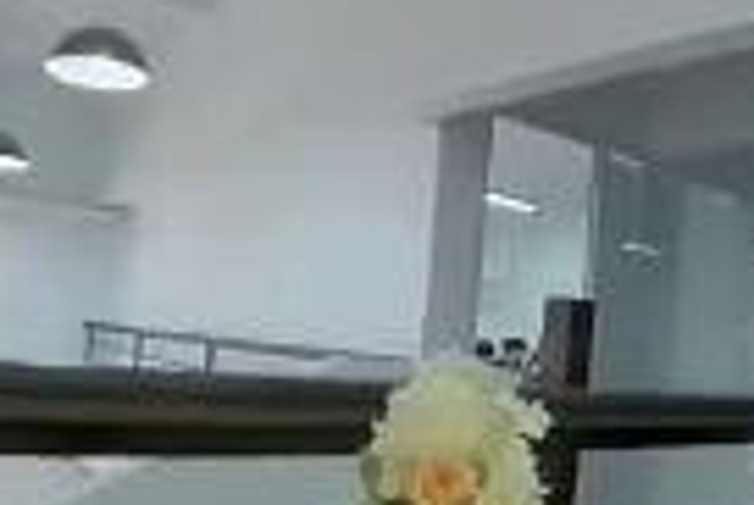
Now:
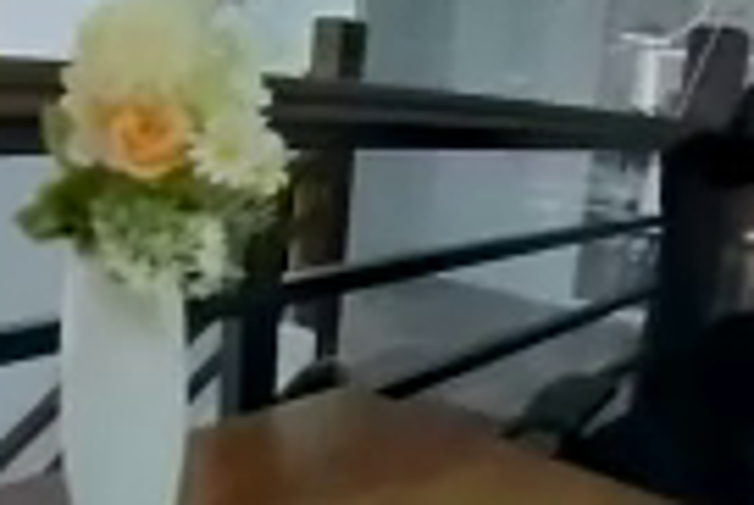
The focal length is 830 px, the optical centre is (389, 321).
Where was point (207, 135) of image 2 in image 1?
[488, 489]
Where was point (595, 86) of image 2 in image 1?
out of view
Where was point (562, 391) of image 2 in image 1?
out of view
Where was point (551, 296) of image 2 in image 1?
out of view
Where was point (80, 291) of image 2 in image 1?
out of view
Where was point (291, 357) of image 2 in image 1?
out of view
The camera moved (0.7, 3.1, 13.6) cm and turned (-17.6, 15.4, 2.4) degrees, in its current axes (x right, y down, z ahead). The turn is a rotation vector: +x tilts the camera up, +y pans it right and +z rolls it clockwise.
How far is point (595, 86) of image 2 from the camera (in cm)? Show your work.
Same point in image 1: out of view, so can't triangulate
Depth ≈ 424.1 cm
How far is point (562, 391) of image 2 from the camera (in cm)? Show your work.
Same point in image 1: out of view, so can't triangulate
Depth ≈ 113.8 cm
